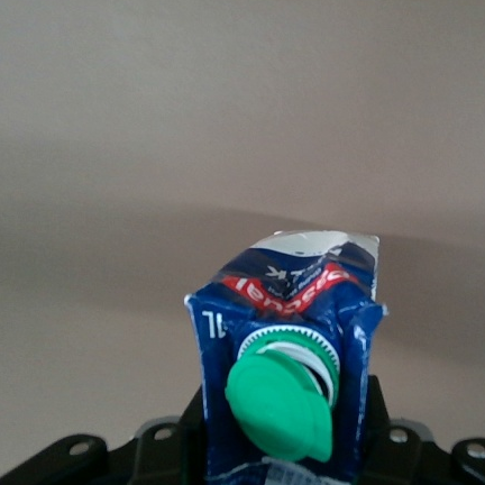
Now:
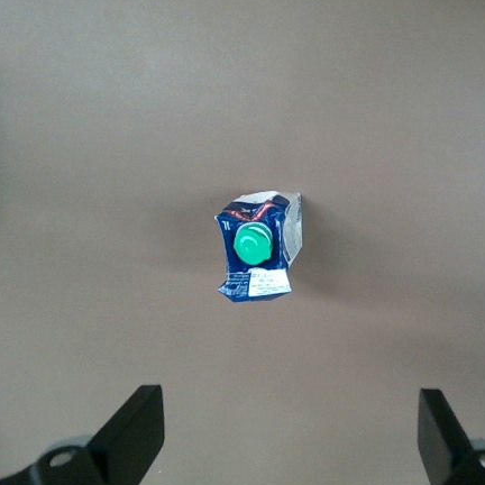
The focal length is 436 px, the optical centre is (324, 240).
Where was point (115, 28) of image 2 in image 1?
[88, 40]
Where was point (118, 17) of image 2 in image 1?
[91, 22]
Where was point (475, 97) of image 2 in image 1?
out of view
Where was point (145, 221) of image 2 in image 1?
[158, 319]
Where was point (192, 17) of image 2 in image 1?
[204, 13]
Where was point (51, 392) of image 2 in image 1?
out of view
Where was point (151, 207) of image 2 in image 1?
[164, 299]
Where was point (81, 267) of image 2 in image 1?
[76, 382]
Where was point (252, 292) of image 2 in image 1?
out of view
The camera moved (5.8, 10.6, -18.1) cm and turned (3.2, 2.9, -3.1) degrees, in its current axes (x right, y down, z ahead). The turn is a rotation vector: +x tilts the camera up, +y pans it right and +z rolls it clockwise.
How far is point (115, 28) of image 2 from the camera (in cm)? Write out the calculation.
In image 1: (88, 40)
Lens distortion: small
Corrected for the turn = (88, 40) rotated by (-3.2, -2.9, 3.1) degrees = (76, 51)
Shift in x = 76 - 115 = -39 px
Pixels from centre = 76 - 324 = -248 px
Depth = (focal length · move right - pixels from centre · move ahead) / shift = (436 · 5.8 - (-248) · (-18.1)) / (-39) = (2528.8 - 4488.8) / (-39) = -1960 / (-39) = 50.3 cm
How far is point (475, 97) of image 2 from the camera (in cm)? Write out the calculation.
In image 1: out of view, so can't triangulate
Depth ≈ 52.0 cm
